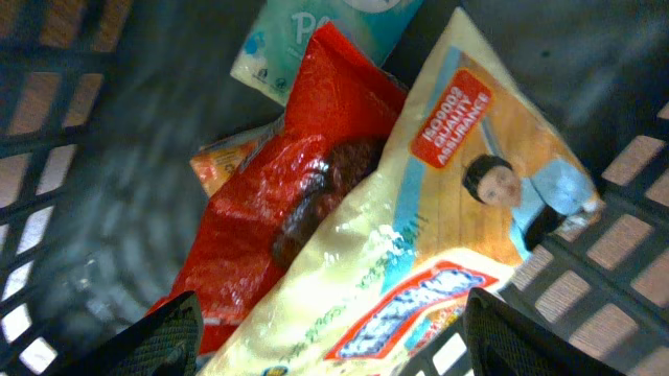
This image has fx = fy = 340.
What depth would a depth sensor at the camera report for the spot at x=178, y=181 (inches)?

7.2 inches.

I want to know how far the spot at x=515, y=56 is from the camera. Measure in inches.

6.7 inches.

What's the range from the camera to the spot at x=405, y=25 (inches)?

5.6 inches.

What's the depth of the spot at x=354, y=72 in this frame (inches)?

4.4 inches.

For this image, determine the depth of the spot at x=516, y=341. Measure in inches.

2.7 inches.

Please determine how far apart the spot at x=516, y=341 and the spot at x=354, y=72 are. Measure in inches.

3.5 inches.

